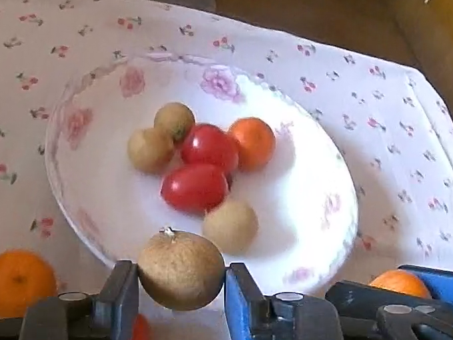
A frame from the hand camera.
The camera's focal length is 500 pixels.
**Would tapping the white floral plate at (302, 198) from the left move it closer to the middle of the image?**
no

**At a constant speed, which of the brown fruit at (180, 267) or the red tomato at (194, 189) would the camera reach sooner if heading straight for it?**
the brown fruit

